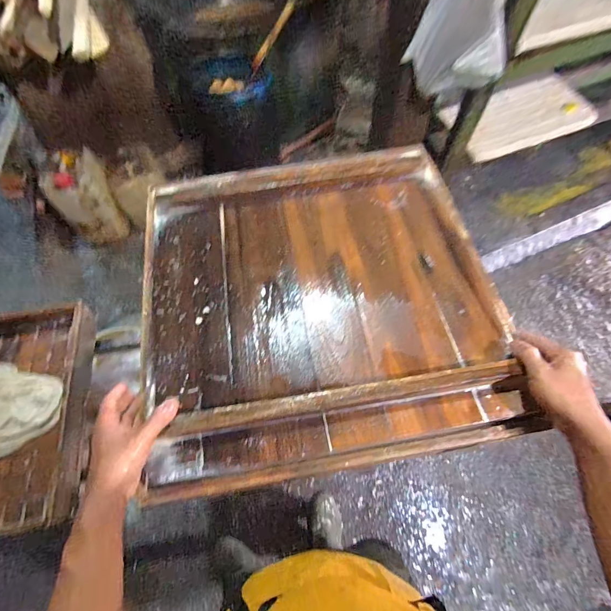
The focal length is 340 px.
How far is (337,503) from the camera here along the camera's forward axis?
1.221 metres

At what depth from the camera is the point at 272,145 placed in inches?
79.59

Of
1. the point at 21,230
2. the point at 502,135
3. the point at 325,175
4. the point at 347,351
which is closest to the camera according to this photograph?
the point at 347,351

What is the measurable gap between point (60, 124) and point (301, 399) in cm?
182.6

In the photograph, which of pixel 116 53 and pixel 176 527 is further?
pixel 116 53

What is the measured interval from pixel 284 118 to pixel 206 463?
78.91 inches

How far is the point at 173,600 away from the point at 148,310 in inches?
47.00

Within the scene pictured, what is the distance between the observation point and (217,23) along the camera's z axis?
5.306 feet

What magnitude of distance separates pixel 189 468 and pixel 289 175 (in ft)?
1.691

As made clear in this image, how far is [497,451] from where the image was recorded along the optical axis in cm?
130.5

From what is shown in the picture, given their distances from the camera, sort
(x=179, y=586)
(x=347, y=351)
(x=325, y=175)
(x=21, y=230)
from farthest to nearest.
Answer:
(x=21, y=230) > (x=179, y=586) > (x=325, y=175) > (x=347, y=351)

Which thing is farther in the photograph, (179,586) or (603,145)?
(603,145)

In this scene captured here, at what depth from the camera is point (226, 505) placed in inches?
48.93

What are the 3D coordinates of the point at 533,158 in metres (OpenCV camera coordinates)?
(1.244, -0.793, 1.909)

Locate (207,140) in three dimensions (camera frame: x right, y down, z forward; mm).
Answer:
(-534, -890, 1889)

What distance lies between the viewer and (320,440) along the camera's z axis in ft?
1.356

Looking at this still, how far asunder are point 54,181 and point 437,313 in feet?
5.799

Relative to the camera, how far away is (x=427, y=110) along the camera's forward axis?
1.217 m

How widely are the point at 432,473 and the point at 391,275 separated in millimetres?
1066

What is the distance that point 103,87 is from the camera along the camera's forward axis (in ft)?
5.145

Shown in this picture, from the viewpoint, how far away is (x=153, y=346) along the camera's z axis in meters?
0.487

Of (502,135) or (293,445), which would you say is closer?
(293,445)

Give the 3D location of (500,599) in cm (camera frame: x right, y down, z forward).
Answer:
(65.9, 99.6, 107.5)
